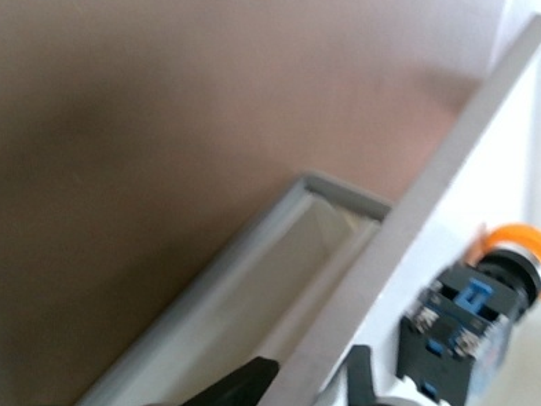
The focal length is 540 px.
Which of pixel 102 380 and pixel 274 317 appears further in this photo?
pixel 274 317

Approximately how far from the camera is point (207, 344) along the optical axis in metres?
0.421

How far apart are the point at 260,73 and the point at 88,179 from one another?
14.2cm

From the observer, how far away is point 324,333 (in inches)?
5.62

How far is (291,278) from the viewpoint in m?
0.444

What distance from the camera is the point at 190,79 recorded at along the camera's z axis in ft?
1.140

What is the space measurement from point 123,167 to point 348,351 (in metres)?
0.229

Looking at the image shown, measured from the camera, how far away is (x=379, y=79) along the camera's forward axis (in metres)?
0.509

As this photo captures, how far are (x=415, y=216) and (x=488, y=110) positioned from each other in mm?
54

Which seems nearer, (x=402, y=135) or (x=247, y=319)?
(x=247, y=319)

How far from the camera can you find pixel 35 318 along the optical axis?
33.8cm

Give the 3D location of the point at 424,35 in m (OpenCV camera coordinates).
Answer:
(0.163, -0.178, 0.540)

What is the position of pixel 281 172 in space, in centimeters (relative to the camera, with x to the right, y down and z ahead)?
(1.0, -2.6, 45.6)

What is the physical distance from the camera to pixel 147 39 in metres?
0.314

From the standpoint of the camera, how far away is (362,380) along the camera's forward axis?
0.136 m

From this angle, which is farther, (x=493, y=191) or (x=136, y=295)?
(x=136, y=295)

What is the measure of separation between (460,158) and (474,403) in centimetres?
23.6
